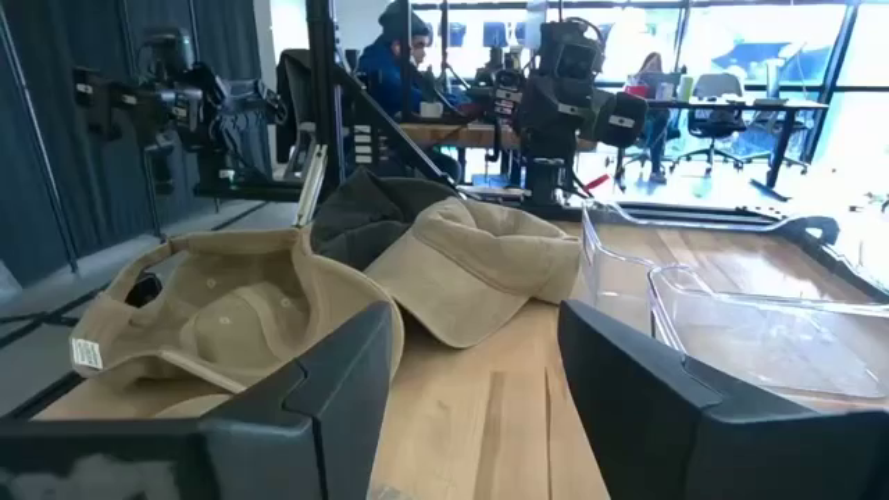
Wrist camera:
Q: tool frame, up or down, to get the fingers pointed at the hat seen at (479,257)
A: down
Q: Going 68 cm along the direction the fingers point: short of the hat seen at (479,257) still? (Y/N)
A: N
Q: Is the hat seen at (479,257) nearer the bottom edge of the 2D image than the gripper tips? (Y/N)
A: N
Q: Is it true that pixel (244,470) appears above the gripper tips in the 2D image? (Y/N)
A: N
